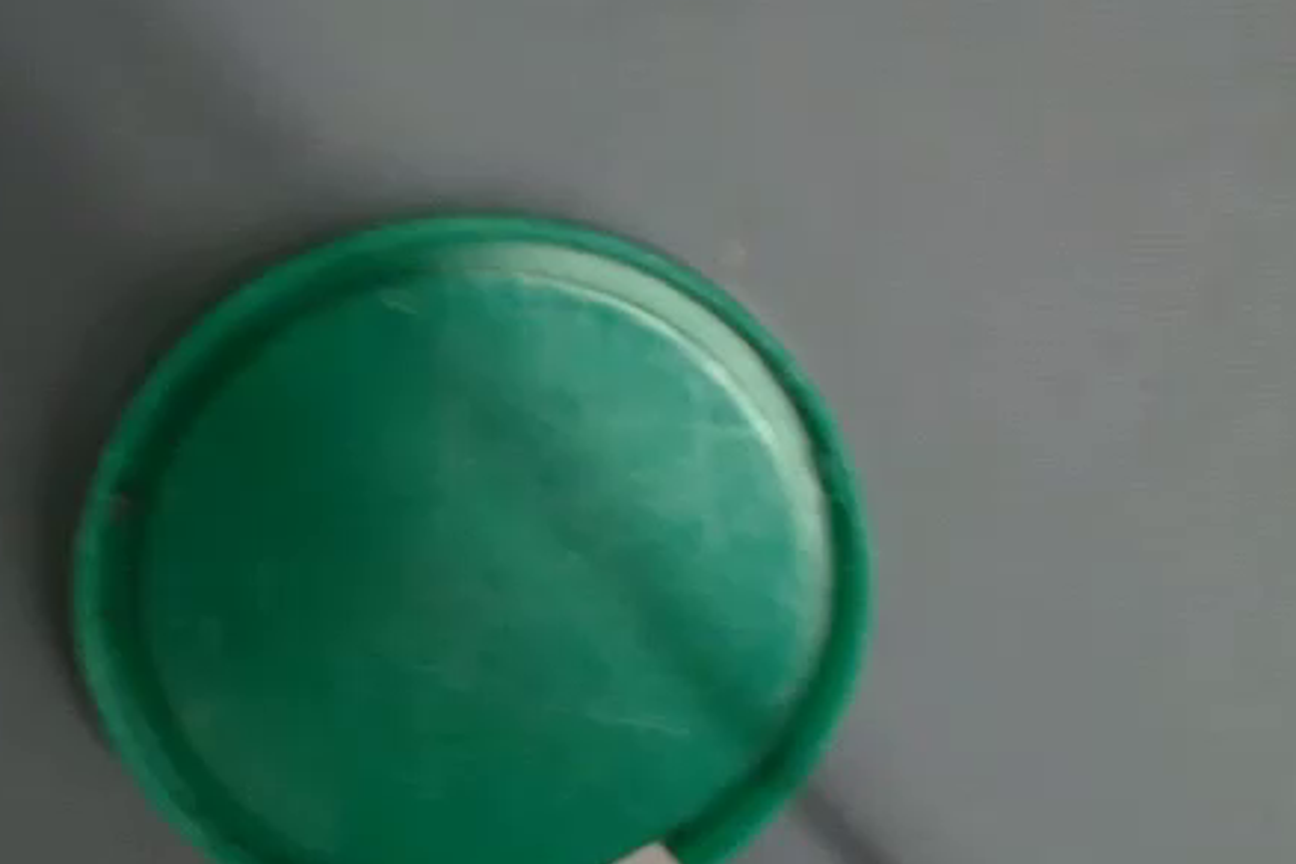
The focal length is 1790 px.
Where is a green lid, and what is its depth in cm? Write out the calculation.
Position in the image: (474, 540)
Edges: (91, 684), (841, 456)
Size in pixels = √((841 − 91)² + (684 − 456)²) = 784 px
Physical size ≈ 8.6 cm
Depth = focal length × physical size / size in pixels = 1790 × 8.6 / 784 = 19.6 cm
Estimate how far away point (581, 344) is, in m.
0.189
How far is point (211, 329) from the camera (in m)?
0.184
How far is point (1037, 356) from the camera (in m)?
0.198
